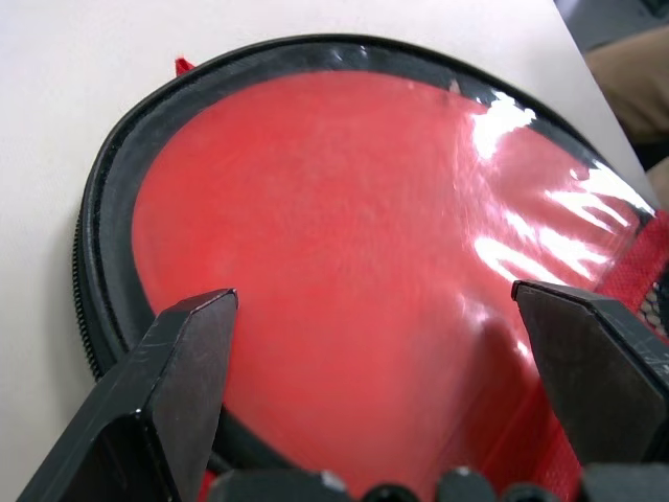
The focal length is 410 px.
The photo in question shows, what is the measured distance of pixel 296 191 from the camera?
5.05 inches

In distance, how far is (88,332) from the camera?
91 millimetres

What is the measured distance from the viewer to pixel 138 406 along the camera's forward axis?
58mm

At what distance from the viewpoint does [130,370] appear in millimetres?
64

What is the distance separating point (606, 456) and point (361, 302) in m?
0.064

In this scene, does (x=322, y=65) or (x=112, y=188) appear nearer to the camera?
(x=112, y=188)

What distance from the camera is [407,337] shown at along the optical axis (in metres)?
0.112

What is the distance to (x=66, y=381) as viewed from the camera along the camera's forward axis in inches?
4.27

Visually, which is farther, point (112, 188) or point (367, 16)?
point (367, 16)

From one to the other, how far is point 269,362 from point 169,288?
0.031 metres

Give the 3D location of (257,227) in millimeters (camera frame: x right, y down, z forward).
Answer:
(-23, -8, 119)

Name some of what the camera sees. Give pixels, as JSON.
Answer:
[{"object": "clear plastic panel", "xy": [355, 229]}]

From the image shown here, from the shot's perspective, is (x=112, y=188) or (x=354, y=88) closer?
(x=112, y=188)

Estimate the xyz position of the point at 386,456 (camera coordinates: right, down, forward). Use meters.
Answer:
(0.011, 0.046, 0.092)

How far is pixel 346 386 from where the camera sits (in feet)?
0.337

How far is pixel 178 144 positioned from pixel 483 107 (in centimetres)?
12.3

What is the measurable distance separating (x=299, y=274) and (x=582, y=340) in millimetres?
69

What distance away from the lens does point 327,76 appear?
161 millimetres
